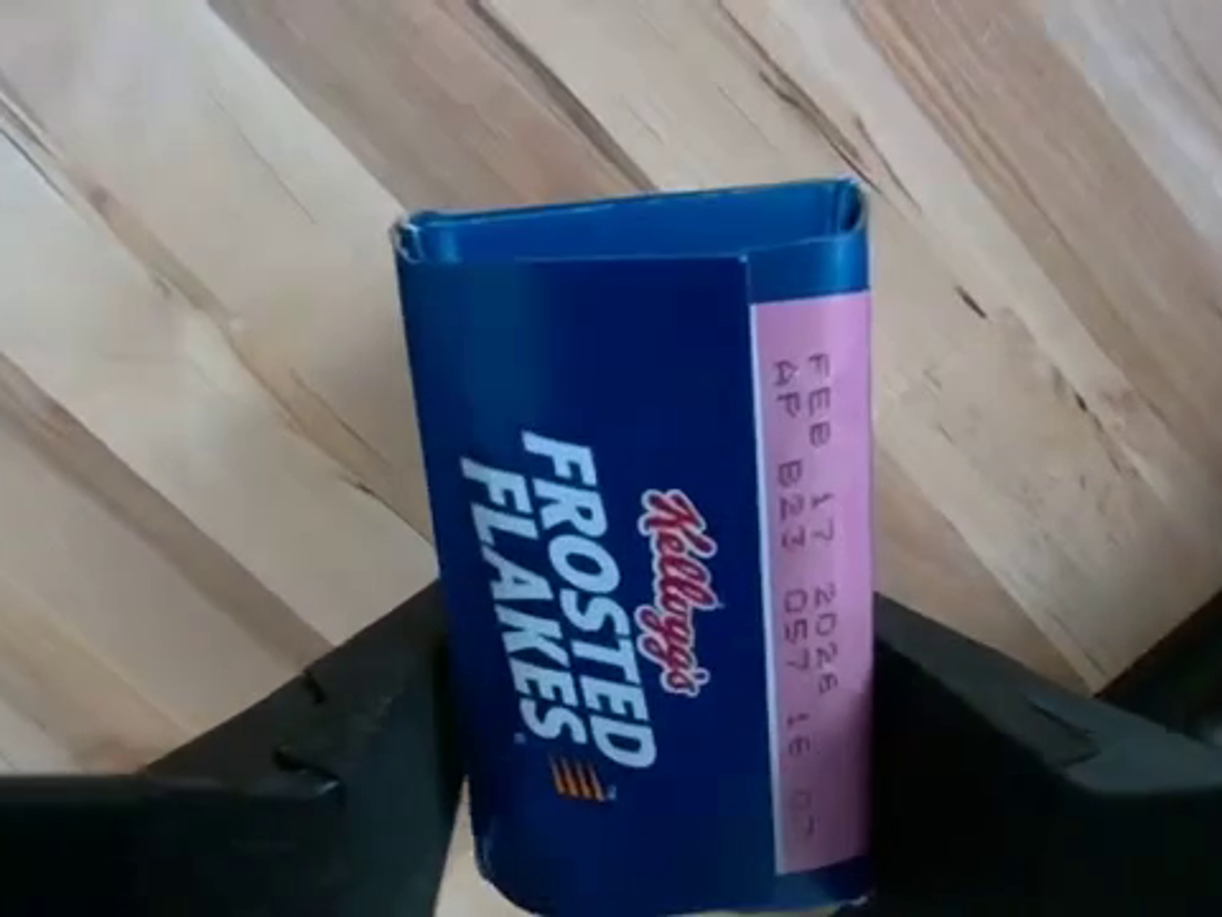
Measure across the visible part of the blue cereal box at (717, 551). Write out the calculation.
Real size ≈ 3.9 cm
Edges: (441, 574), (870, 539)
Apparent size = sqrt((870 - 441)^2 + (574 - 539)^2) = 430 px
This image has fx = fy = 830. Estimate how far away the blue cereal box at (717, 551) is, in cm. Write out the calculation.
Distance = focal length * real size / apparent size = 830 * 3.9 / 430 = 7.5 cm
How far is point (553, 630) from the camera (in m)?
0.075
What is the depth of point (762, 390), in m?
0.067
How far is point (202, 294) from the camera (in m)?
0.187
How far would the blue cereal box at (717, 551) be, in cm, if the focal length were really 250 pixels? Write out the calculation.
Distance = focal length * real size / apparent size = 250 * 3.9 / 430 = 2.3 cm
